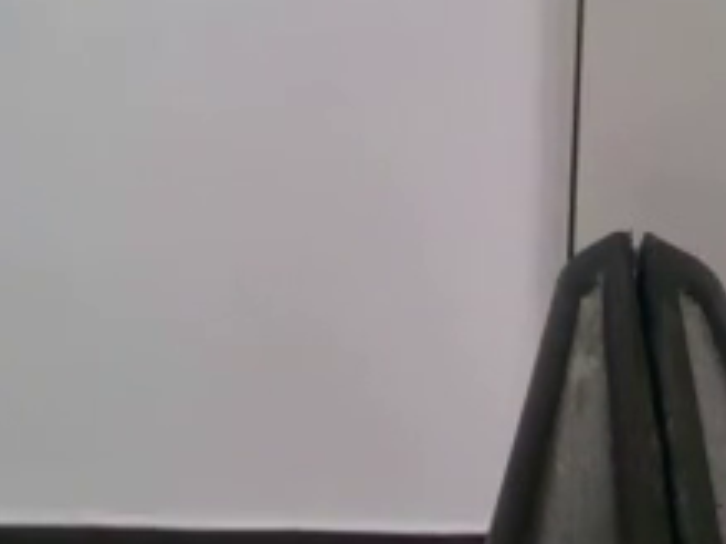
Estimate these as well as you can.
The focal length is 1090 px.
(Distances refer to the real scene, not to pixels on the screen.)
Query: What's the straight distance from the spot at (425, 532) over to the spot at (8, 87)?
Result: approx. 0.501 m
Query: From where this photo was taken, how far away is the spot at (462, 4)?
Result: approx. 0.691 m
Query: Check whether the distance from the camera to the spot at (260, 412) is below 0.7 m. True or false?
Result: false
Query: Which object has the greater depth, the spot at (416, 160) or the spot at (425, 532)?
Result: the spot at (425, 532)
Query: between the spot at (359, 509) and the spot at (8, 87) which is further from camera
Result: the spot at (359, 509)
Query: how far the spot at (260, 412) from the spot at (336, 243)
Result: approx. 0.187 m
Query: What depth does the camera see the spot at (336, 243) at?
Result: approx. 0.811 m
